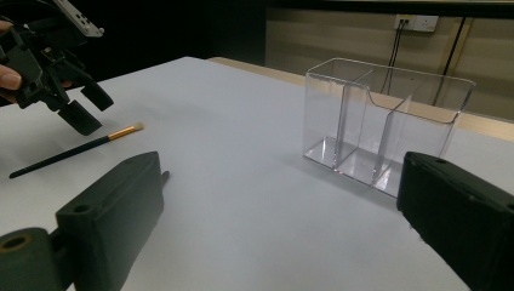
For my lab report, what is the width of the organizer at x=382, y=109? approx. 125 millimeters
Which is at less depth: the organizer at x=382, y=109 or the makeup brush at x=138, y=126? the organizer
